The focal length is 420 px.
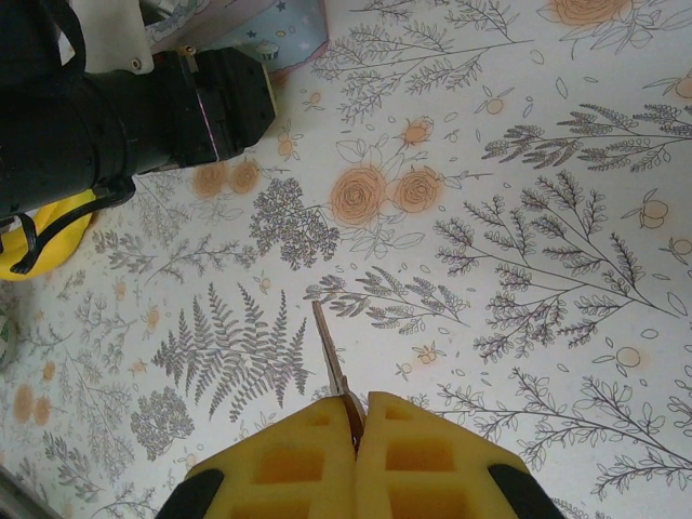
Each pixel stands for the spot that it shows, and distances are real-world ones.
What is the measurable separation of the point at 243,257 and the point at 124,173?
112 millimetres

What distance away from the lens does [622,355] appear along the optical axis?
19.2cm

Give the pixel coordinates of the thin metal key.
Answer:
(330, 351)

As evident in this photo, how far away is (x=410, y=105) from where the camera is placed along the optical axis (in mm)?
270

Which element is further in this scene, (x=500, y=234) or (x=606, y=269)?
(x=500, y=234)

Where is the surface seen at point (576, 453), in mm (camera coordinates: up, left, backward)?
(-90, -106, -194)

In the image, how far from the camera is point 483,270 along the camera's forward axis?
0.23m

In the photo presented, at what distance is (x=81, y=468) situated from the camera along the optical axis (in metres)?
0.38

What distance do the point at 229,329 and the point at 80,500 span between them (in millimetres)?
225

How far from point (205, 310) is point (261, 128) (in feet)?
0.48

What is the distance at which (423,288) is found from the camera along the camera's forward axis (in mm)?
245

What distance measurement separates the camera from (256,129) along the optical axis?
0.28 metres

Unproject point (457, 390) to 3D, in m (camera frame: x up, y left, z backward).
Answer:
(-0.071, -0.058, -0.226)

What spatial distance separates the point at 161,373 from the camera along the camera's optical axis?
344 millimetres

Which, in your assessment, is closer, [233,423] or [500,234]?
[500,234]

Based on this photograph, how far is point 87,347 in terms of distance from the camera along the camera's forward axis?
0.40 meters

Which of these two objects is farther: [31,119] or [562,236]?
[562,236]

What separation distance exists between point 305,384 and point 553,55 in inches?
9.57
